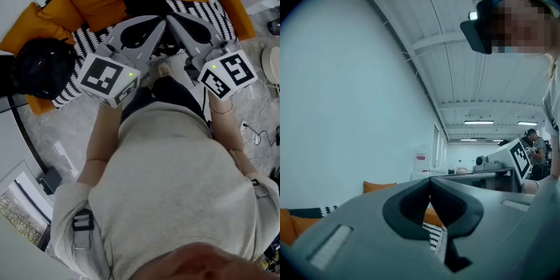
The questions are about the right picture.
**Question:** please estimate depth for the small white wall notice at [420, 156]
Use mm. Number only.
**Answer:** 1514

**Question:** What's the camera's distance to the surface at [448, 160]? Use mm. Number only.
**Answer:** 4581

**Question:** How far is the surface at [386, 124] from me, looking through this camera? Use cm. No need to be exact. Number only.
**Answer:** 101

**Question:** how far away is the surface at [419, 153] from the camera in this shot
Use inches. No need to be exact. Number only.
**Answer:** 60

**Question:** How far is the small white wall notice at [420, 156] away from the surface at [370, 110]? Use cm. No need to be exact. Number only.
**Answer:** 109

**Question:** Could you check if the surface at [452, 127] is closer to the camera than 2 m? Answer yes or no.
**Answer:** No

